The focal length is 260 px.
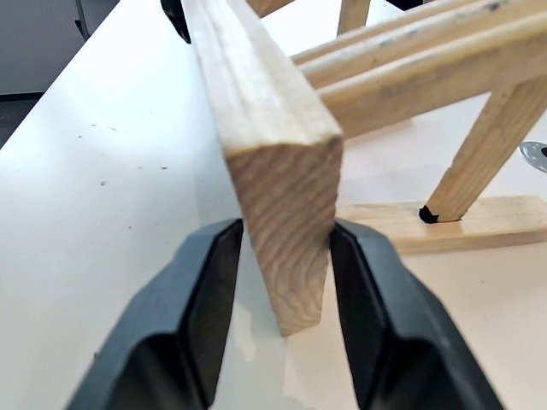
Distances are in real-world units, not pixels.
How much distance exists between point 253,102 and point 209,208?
149 millimetres

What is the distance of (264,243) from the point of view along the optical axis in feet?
0.28

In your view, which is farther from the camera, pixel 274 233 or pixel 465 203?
pixel 465 203

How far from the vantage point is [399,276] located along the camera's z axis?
6.2 cm

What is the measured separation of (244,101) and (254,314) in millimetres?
125

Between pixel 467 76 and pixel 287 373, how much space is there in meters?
0.15

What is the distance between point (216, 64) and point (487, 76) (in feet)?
0.30

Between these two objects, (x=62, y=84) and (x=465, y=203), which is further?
(x=62, y=84)

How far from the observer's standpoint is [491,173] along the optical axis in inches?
6.13

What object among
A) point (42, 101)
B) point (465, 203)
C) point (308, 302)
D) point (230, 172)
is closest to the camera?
point (230, 172)

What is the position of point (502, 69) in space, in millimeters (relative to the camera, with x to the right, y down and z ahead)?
(76, -50, 86)

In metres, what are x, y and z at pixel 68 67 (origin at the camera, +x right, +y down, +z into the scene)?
(-0.298, -0.215, 0.367)

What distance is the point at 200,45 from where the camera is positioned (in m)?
0.09

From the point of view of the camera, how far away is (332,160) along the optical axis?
69 mm

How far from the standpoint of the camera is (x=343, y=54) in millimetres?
91

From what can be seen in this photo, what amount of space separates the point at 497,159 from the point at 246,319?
0.17 m

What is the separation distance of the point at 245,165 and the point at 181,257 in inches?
1.18

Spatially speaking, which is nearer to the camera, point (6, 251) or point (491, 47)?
point (491, 47)

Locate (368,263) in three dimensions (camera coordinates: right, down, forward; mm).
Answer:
(23, 12, 66)

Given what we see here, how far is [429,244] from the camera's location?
7.29 inches

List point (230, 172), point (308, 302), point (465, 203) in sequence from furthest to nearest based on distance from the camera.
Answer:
point (465, 203)
point (308, 302)
point (230, 172)

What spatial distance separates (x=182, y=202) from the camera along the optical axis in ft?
0.70

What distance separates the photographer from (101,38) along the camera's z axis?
0.44 meters
